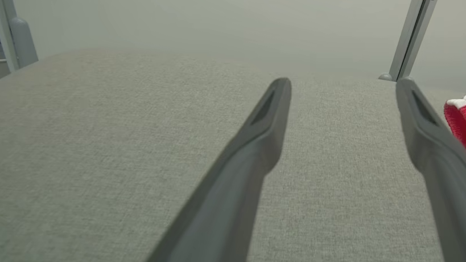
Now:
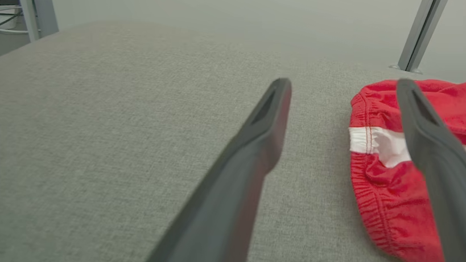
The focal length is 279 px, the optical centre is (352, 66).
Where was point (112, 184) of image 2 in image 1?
[83, 238]
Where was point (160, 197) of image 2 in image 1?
[135, 250]
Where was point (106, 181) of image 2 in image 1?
[75, 235]
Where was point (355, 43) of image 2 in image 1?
[344, 54]
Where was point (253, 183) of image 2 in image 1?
on the gripper
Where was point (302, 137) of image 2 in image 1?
[289, 167]
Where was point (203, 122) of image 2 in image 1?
[182, 159]
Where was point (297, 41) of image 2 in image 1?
[285, 56]
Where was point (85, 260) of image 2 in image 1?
out of view
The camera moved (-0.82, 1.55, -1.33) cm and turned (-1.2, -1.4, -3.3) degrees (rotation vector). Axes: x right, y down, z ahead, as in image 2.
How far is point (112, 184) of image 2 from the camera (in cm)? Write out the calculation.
Match in image 1: (83, 238)
Lens distortion: too large to triangulate
Estimated depth ≈ 19.5 cm
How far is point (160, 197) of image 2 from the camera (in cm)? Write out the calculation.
Match in image 1: (135, 250)
Lens distortion: too large to triangulate
Estimated depth ≈ 19.7 cm
